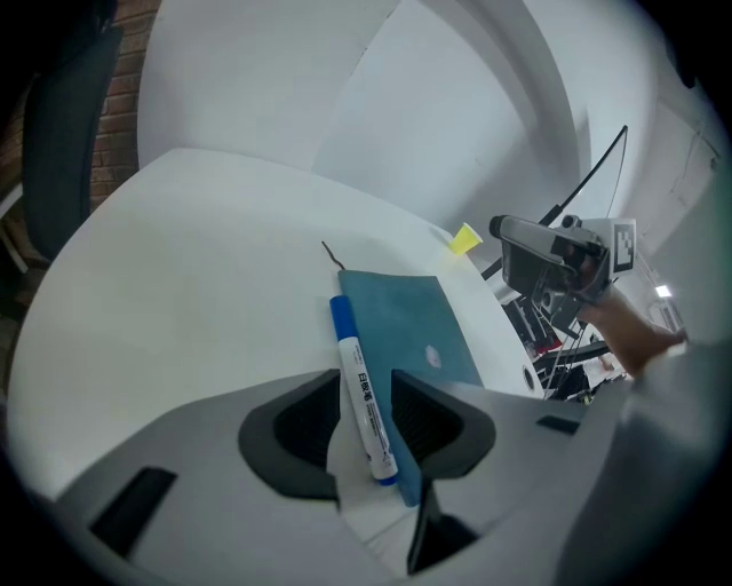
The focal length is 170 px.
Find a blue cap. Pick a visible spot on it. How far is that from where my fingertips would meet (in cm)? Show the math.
Where the fingertips would meet: pixel (377, 370), depth ~ 11.0 cm
Blue cap: pixel (341, 310), depth ~ 14.9 cm
Forward = object depth - fingertip depth = 14.9 - 11.0 = 3.9 cm
Right of the fingertips ~ -2.9 cm
Down from the fingertips ~ -3.6 cm
Distance = sqrt(forward**2 + right**2 + down**2) = sqrt(3.9**2 + (-2.9)**2 + (-3.6)**2) = 6.0 cm
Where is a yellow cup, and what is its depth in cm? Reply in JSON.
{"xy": [466, 238], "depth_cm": 42.7}
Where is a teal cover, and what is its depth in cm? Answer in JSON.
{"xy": [407, 329], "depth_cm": 18.2}
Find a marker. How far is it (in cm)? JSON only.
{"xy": [378, 446], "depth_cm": 9.5}
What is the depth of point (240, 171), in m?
0.21
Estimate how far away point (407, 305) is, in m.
0.20
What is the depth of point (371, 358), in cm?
14.2
